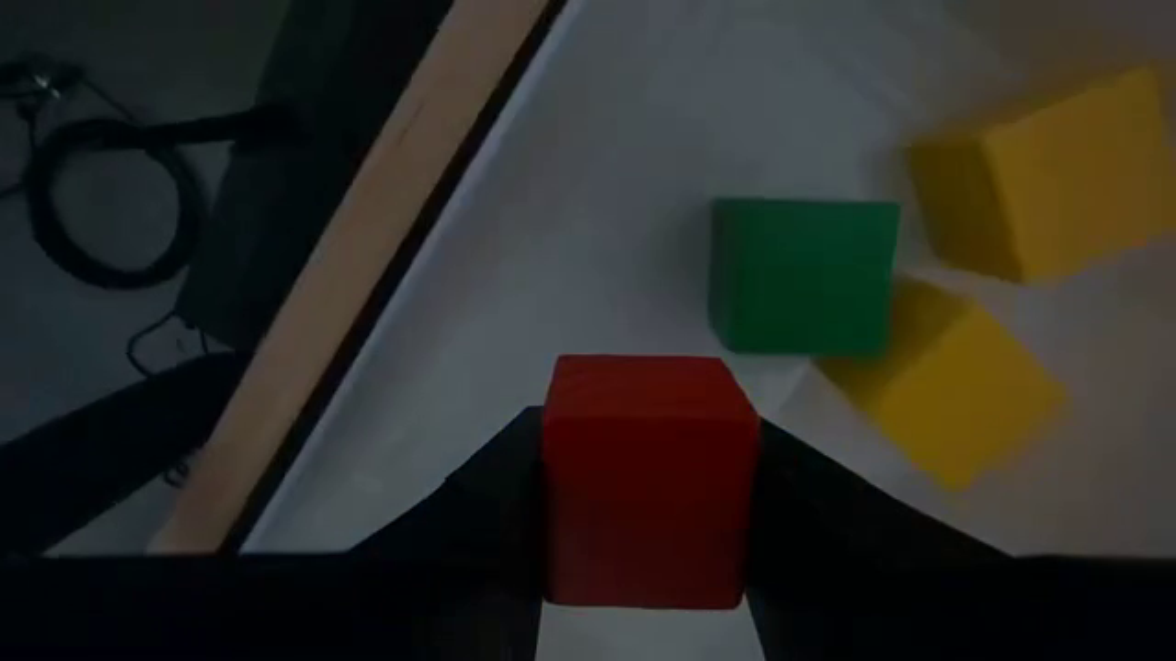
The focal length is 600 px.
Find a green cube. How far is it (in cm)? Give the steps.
Location: (802, 254)
Edge pixels: (801, 352), (806, 202)
Size in pixels = √((806 - 801)² + (352 - 202)²) = 150 px
True size ≈ 2.7 cm
Distance from the camera = focal length × true size / size in pixels = 600 × 2.7 / 150 = 10.8 cm
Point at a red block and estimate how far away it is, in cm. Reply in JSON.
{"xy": [651, 421], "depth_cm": 7.8}
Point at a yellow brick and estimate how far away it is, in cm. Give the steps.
Location: (958, 393)
Edge pixels: (889, 436), (1000, 326)
Size in pixels = √((1000 - 889)² + (436 - 326)²) = 156 px
True size ≈ 2.9 cm
Distance from the camera = focal length × true size / size in pixels = 600 × 2.9 / 156 = 11.2 cm
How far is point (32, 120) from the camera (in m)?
0.897
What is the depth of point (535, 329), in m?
0.147
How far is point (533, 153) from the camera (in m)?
0.136
